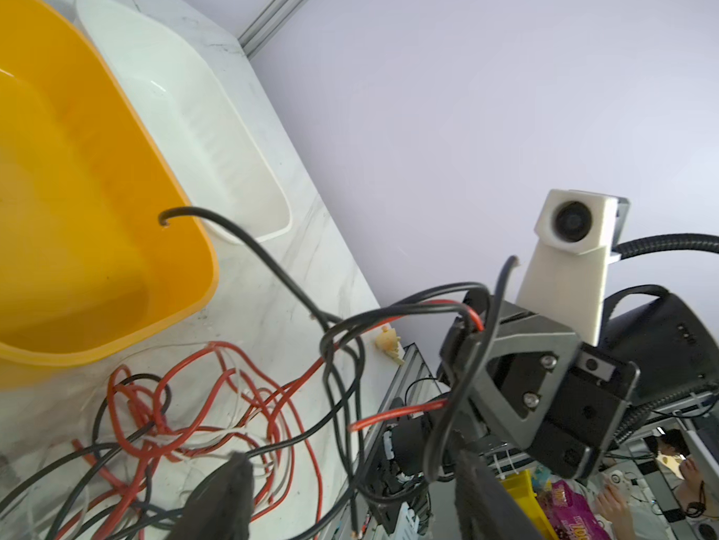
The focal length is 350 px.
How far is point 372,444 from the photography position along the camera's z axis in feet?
1.527

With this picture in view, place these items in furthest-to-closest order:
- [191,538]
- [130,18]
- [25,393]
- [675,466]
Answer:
1. [675,466]
2. [130,18]
3. [25,393]
4. [191,538]

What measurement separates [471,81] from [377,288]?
0.433 meters

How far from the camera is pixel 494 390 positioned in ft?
0.553

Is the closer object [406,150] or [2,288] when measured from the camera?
[2,288]

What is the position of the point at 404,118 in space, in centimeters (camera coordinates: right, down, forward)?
(9.1, -29.0, 72.7)

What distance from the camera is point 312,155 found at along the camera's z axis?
0.804 meters

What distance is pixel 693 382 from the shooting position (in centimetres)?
21.5

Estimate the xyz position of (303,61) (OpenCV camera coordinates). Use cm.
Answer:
(-12.3, -42.5, 77.7)

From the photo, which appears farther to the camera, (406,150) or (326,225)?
(406,150)

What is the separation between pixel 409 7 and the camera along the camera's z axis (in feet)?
2.268

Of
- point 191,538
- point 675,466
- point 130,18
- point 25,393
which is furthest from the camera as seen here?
point 675,466

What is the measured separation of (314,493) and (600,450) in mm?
264

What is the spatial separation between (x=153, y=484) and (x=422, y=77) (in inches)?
28.58

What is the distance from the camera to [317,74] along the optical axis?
0.772 m

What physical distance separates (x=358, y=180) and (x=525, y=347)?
65.0 centimetres

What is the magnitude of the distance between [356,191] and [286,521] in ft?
1.985

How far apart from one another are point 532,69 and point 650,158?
0.247m

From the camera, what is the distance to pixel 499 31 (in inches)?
25.53

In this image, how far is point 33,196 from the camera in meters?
0.249

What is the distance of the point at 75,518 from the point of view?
19.0 centimetres

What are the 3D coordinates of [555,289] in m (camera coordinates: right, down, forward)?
(0.118, 0.011, 0.213)

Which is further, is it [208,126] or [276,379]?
[208,126]
